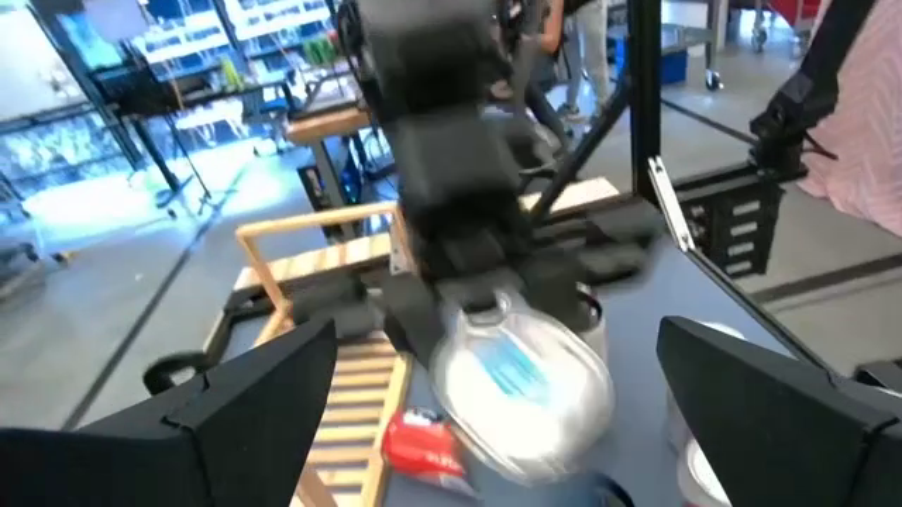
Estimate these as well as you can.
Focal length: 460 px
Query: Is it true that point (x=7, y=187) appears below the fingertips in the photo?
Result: No.
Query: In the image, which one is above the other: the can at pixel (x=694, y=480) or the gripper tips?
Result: The gripper tips.
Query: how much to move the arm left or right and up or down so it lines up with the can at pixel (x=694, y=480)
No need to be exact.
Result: Right: 14 cm; down: 17 cm.
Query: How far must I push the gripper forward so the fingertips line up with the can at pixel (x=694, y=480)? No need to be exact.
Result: 12 cm.
